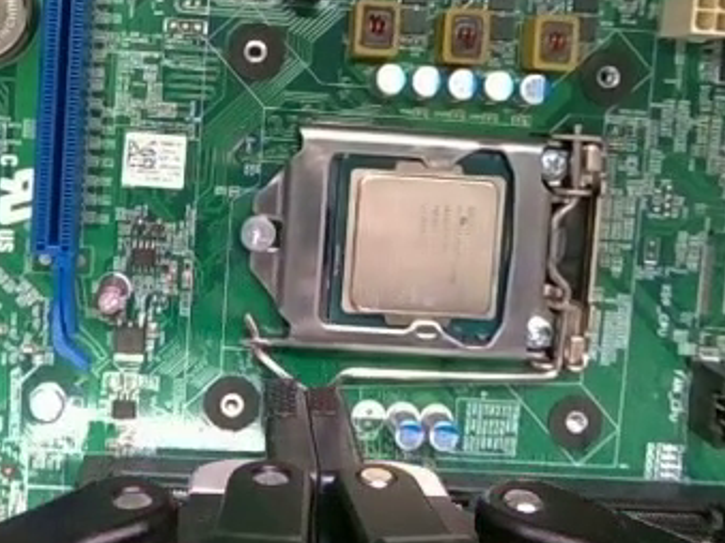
From the cpu at (426, 242), in which camera directions and by how much does the metal-framed socket at (287, 264) lie? Left/right, up/down, forward/back please. Answer in millimeters. A rough figure will do. Use signs: + is right and down and forward. Answer in JSON.
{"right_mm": -29, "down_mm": 5, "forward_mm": 2}
Looking at this image, is the cpu too wide for a gripper whose fingers open to 10 mm? Answer in JSON.
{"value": true}
